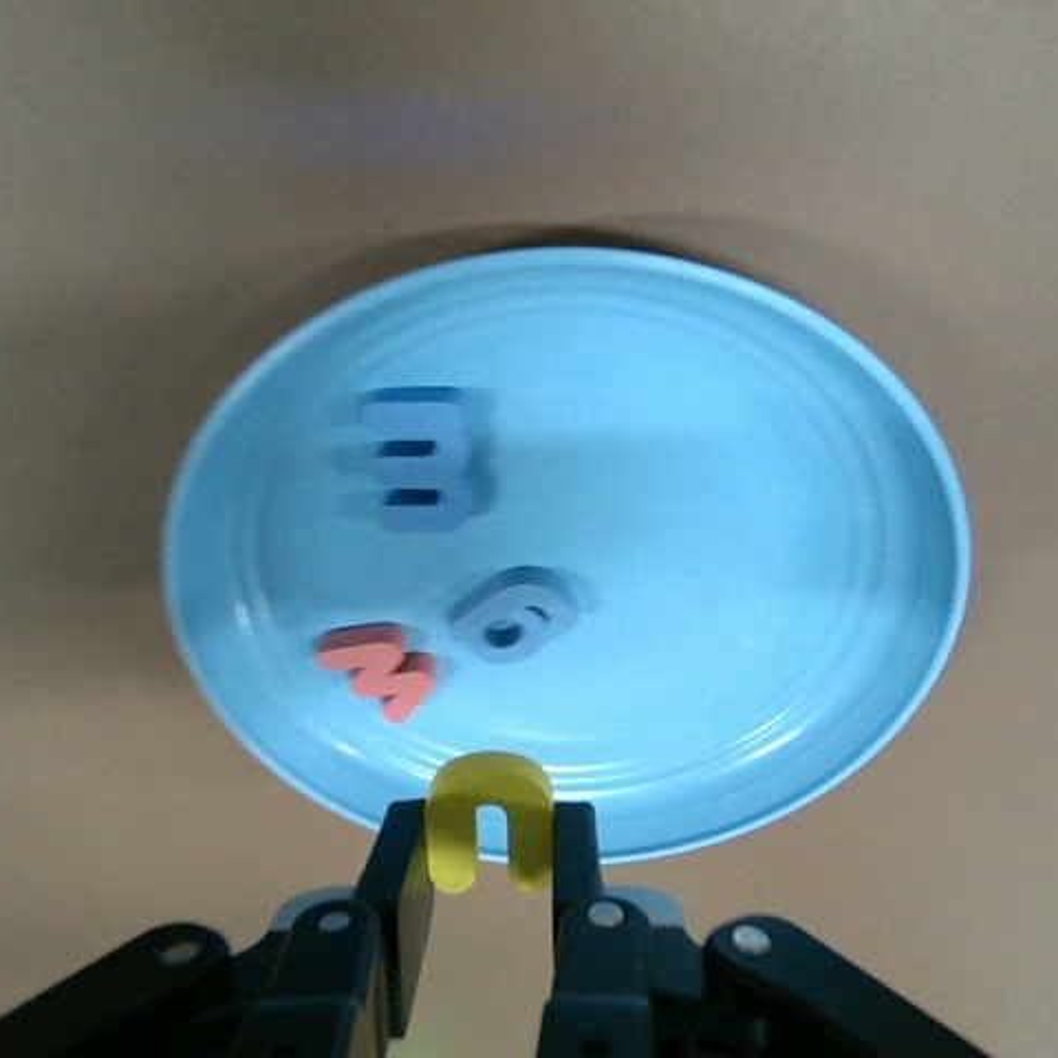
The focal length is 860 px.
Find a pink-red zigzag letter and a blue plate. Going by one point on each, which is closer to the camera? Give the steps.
Pink-red zigzag letter: pixel (369, 651), depth ≈ 24.1 cm
Blue plate: pixel (735, 494), depth ≈ 21.6 cm
Depths: 21.6 < 24.1
Answer: blue plate
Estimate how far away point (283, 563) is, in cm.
22.4
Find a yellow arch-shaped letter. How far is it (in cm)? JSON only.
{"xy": [477, 781], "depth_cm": 14.5}
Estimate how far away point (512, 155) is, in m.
0.17
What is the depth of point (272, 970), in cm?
11.1
